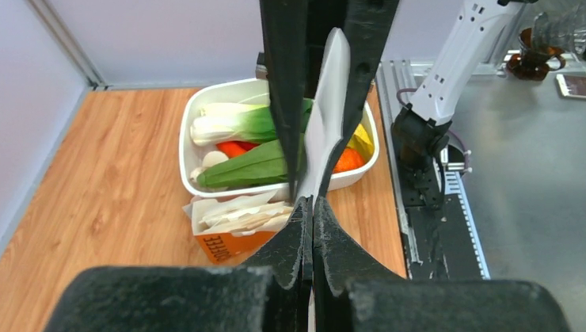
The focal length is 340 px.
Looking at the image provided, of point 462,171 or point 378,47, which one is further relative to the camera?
point 462,171

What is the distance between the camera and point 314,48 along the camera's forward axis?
189 mm

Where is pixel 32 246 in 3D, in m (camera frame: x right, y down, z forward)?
(-0.466, 0.144, 0.642)

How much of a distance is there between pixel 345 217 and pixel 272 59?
483 millimetres

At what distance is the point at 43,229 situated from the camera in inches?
26.02

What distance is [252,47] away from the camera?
0.835m

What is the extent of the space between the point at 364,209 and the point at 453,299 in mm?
608

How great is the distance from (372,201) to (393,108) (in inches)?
9.77

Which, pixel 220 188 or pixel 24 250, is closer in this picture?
pixel 220 188

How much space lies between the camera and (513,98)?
0.745m

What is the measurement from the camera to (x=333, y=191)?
651 millimetres

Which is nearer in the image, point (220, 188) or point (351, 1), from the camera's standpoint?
point (351, 1)

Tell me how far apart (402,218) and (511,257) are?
0.187 metres

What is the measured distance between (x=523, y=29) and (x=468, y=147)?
35.6cm

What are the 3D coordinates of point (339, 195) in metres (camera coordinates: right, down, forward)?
(0.089, 0.055, 0.646)

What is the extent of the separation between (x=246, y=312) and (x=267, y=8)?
0.150 meters

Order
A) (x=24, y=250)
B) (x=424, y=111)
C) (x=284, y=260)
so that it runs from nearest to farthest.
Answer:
(x=284, y=260)
(x=424, y=111)
(x=24, y=250)

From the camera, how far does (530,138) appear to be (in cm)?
67.8

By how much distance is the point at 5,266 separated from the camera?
0.624 metres

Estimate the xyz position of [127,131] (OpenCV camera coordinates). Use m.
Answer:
(-0.366, -0.076, 0.785)

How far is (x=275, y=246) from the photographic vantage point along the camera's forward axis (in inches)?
3.65

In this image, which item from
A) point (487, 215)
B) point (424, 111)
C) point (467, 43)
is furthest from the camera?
point (487, 215)

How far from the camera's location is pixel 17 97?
2.326 ft
